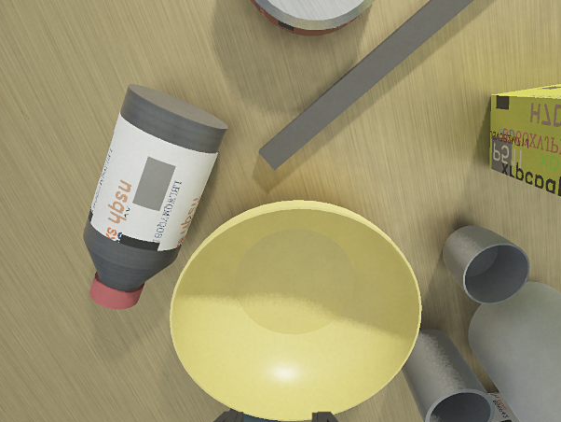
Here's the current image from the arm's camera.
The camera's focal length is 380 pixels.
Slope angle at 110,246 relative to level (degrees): 11
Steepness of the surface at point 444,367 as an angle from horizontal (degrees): 90
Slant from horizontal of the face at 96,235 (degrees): 33
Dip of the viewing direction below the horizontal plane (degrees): 72
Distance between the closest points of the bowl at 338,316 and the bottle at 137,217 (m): 0.011
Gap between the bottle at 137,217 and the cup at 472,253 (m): 0.174
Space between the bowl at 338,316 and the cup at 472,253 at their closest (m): 0.036
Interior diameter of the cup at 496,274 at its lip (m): 0.044
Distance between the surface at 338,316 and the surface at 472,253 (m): 0.110
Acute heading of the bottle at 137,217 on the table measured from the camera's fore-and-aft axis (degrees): 25
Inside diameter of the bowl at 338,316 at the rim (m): 0.153
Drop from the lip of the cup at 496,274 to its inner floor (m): 0.034
